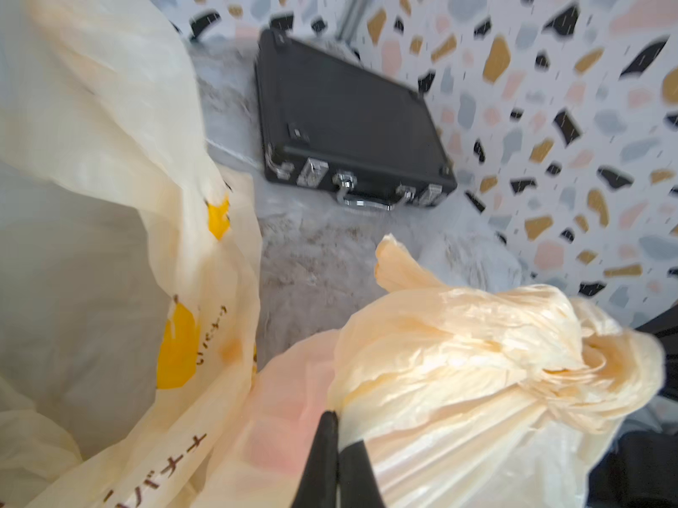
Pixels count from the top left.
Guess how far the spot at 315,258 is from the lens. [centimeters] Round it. Its depth is about 35 cm.
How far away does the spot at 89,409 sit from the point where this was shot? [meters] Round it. Estimated at 0.20 m.
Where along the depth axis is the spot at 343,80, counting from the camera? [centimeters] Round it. Around 42 cm.
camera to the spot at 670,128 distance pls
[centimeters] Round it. It's roughly 41 cm from the lens.
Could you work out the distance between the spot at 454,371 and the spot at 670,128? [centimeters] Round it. ~57 cm
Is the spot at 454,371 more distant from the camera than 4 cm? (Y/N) Y.
